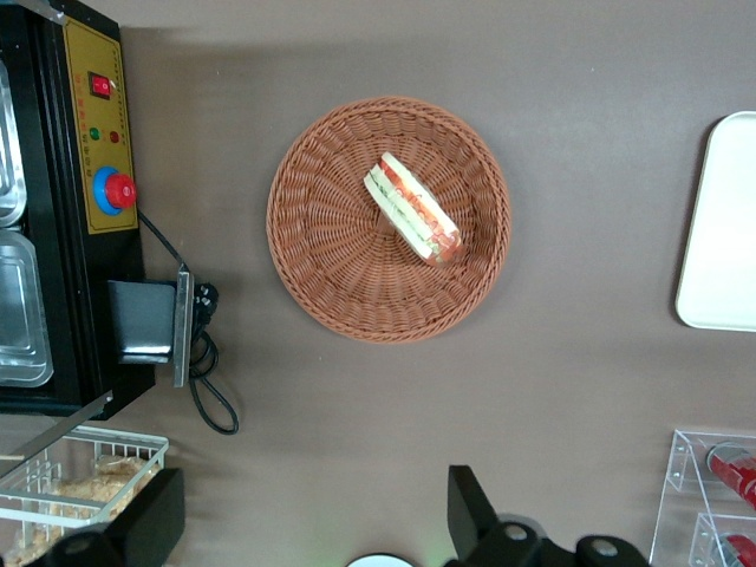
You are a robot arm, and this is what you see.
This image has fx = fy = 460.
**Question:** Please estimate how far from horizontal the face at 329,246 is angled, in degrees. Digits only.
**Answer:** 1

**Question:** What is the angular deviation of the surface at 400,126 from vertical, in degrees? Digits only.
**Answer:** 35

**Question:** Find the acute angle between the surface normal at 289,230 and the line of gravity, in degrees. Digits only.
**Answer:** 58

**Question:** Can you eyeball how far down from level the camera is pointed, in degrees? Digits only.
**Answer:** 77

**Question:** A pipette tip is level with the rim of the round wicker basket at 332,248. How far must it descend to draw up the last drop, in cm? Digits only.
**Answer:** 4.4

